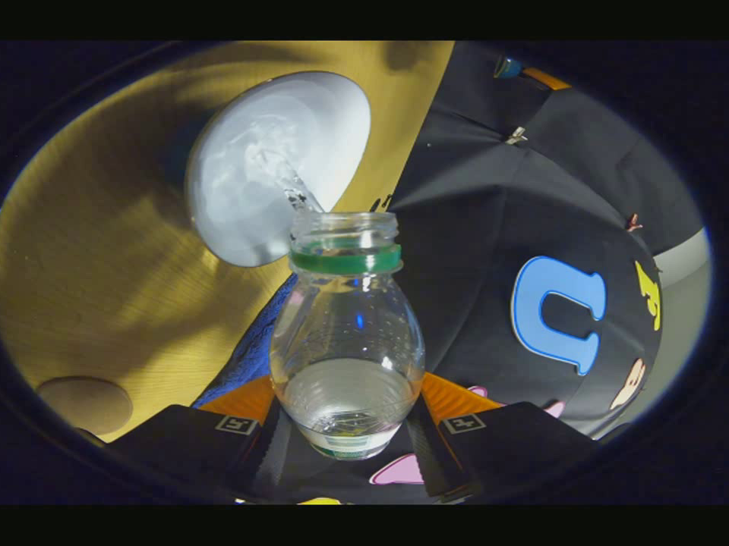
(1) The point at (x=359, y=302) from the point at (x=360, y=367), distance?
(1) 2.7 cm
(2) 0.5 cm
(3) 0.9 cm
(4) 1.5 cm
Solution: 1
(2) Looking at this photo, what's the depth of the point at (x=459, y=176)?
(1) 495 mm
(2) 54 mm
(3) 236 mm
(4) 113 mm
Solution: 1
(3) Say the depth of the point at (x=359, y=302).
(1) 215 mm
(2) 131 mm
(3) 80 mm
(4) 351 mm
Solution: 3
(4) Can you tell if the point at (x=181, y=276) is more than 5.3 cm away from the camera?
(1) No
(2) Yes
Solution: 2
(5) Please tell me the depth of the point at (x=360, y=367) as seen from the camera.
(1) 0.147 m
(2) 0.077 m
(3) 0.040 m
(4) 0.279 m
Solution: 2
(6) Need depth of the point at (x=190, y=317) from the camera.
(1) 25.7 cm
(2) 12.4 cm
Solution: 2
